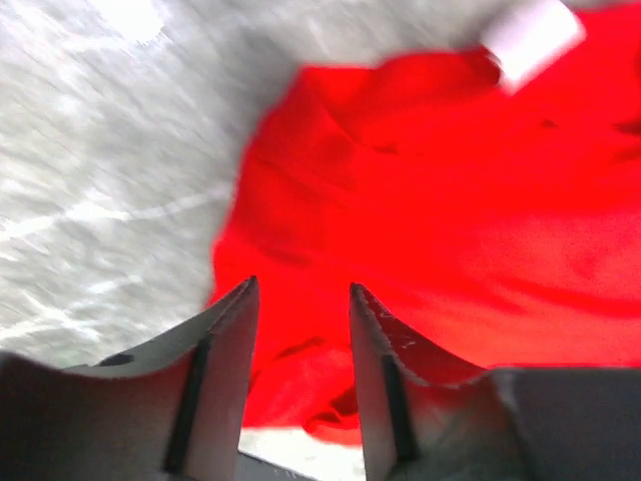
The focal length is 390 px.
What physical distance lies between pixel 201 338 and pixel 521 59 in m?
0.153

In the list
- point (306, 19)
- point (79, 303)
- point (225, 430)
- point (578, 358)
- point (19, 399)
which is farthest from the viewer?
point (578, 358)

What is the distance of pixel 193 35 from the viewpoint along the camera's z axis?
0.135m

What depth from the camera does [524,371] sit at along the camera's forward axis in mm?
33

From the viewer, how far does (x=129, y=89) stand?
14.2cm

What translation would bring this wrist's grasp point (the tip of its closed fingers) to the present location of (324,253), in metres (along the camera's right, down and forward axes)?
(0.008, -0.012, 0.059)

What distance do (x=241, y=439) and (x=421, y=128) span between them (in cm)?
30.4

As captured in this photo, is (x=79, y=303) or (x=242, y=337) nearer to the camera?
(x=242, y=337)

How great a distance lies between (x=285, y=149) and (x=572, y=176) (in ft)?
0.484

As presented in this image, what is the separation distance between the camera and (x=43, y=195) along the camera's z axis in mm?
162

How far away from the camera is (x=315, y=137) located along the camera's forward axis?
168mm

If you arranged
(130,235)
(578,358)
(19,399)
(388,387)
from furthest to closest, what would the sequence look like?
1. (578,358)
2. (130,235)
3. (388,387)
4. (19,399)

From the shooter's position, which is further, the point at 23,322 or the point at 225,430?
the point at 23,322

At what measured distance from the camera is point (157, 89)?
0.144 meters

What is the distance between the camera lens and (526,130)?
18.0 centimetres

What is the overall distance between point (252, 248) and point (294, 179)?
44 mm

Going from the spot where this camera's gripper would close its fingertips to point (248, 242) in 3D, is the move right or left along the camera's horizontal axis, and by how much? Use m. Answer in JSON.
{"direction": "left", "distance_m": 0.030}

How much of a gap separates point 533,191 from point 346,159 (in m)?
0.104

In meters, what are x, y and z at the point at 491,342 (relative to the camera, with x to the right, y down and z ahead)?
(0.121, 0.070, 0.274)

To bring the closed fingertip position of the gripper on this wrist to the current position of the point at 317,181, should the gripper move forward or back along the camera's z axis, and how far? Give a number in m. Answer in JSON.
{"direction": "forward", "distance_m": 0.035}

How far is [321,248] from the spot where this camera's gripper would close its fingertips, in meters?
0.059

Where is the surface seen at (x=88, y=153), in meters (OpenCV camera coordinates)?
(-0.092, -0.035, 0.154)

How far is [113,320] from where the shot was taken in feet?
0.714

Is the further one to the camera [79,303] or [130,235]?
[79,303]

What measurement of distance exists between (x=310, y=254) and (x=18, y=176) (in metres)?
0.131

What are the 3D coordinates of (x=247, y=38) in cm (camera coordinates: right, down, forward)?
(-2.5, -7.3, 13.9)

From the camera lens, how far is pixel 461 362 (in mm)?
77
